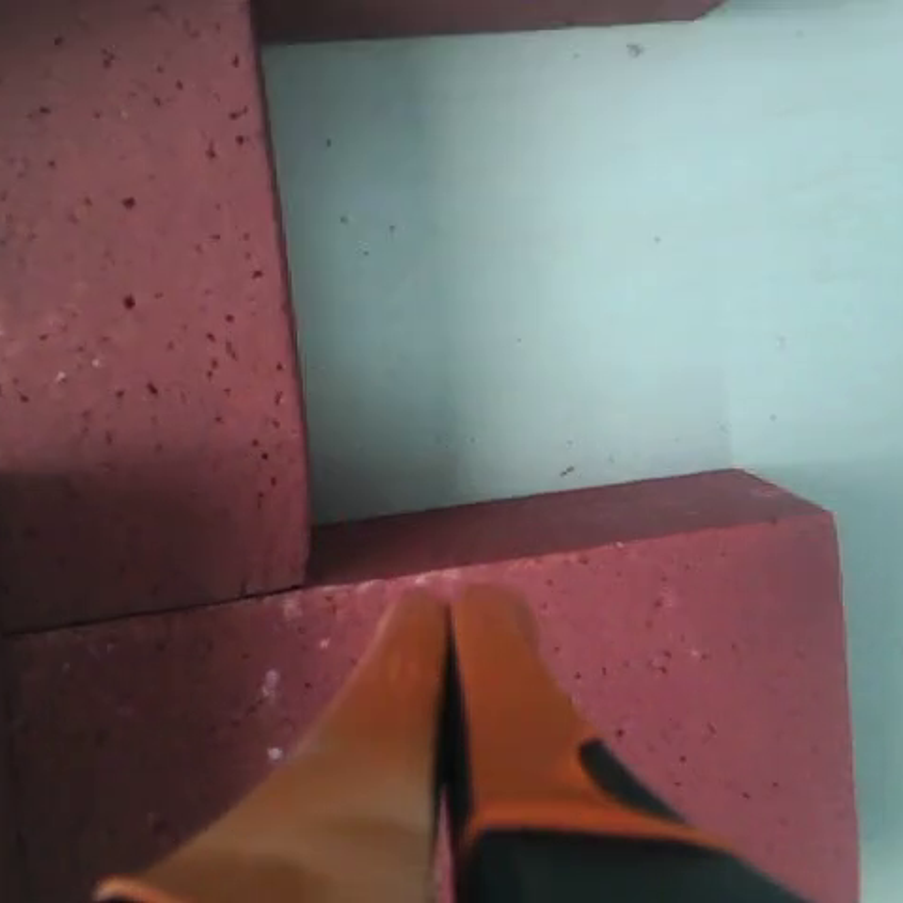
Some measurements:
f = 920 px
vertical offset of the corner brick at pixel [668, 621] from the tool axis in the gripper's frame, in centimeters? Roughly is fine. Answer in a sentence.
The TCP, moving up or down in the gripper's own frame to center on the corner brick at pixel [668, 621], needs to go 4 centimeters down.
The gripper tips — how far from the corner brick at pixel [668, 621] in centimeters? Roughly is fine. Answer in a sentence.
Measured from the fingertips, the corner brick at pixel [668, 621] is 9 centimeters away.
